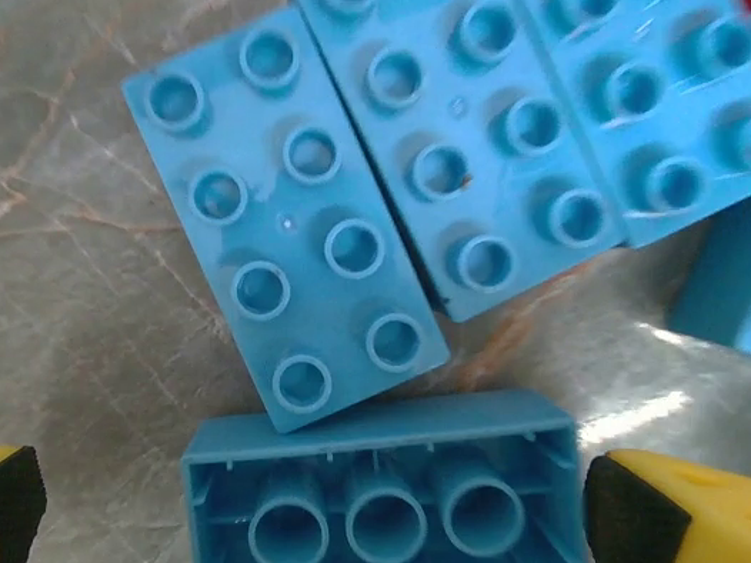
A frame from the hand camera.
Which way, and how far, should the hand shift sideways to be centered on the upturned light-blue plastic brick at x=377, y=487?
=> Roughly 10 mm right.
